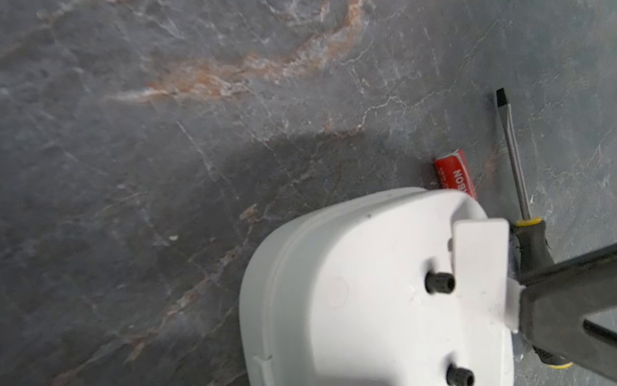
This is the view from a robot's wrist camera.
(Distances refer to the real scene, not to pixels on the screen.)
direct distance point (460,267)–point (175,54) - 0.106 m
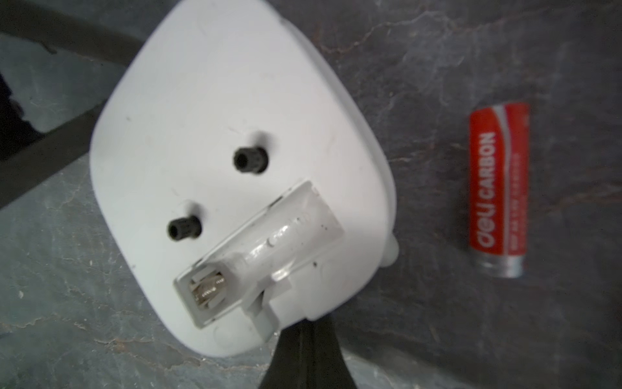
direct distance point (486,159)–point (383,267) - 0.050 m
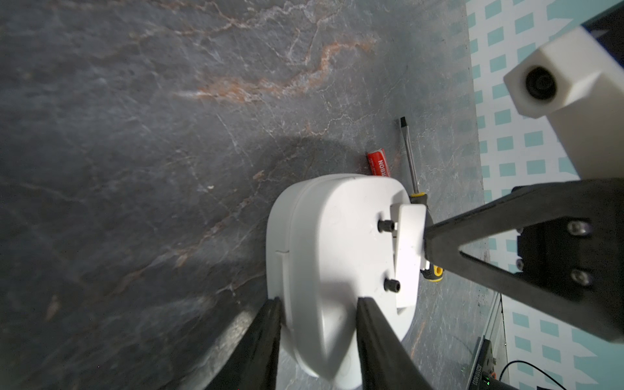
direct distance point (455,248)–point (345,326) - 0.081 m
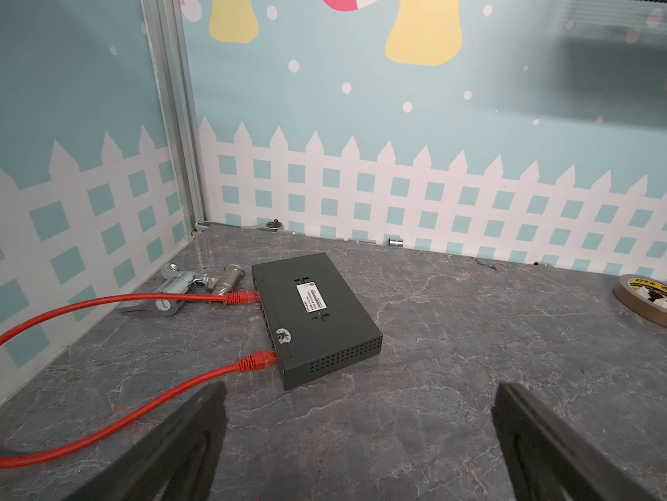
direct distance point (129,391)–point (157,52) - 0.397 m
